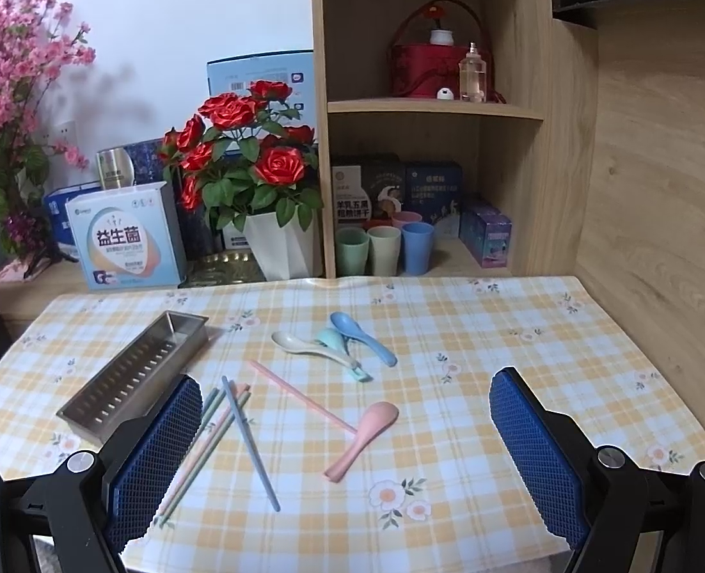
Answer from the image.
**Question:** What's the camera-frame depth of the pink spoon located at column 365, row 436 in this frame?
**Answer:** 452mm

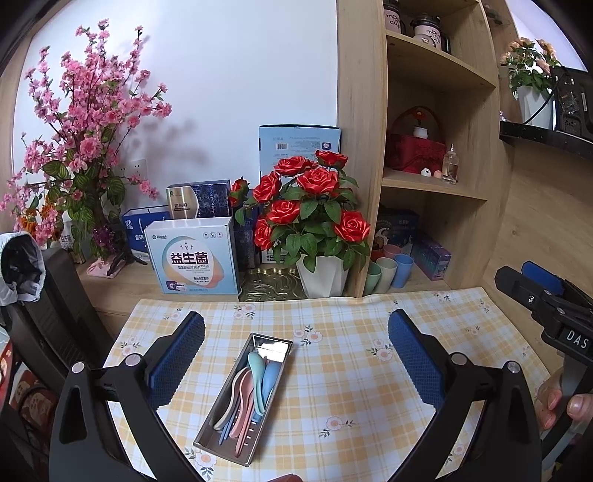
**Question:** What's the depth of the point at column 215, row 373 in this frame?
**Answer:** 412mm

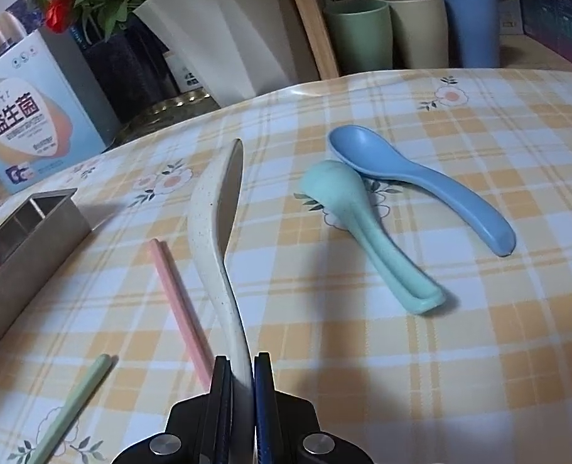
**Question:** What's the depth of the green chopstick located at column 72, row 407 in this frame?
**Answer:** 162mm

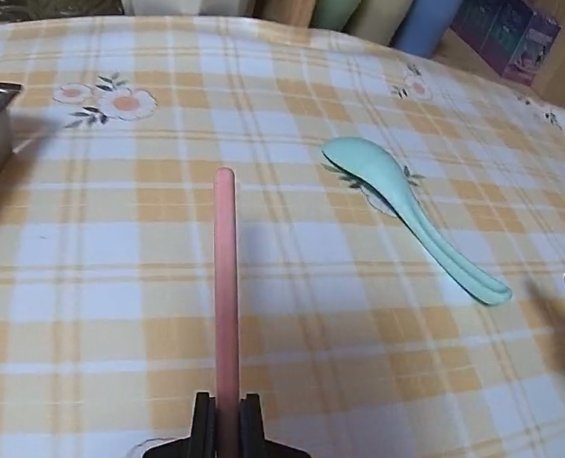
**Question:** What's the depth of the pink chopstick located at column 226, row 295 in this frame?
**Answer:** 145mm

